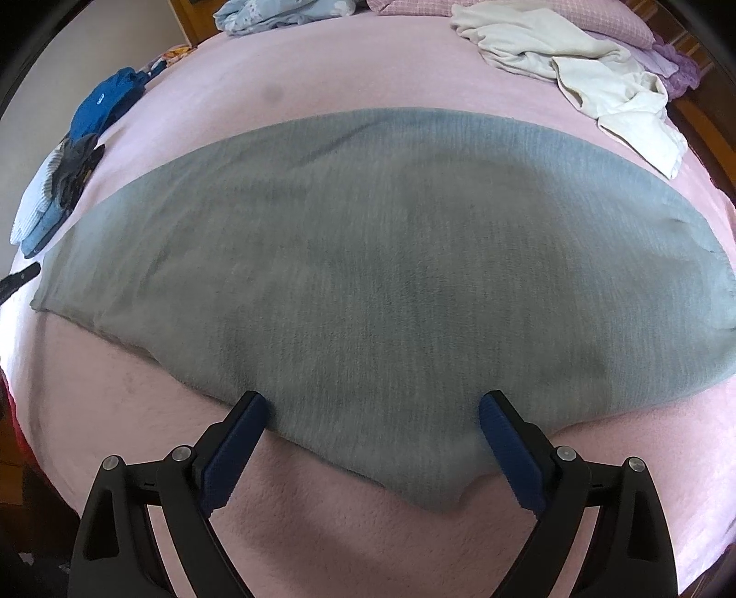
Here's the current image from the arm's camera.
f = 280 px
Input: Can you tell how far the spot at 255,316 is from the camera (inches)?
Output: ~4.8 in
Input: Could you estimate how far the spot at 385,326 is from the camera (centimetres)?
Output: ~11.3 cm
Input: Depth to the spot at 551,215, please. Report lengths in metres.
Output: ~0.118 m
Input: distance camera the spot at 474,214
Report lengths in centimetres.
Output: ~12.1 cm
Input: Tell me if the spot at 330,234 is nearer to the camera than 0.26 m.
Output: yes
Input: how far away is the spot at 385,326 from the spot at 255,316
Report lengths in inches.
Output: ~2.3 in
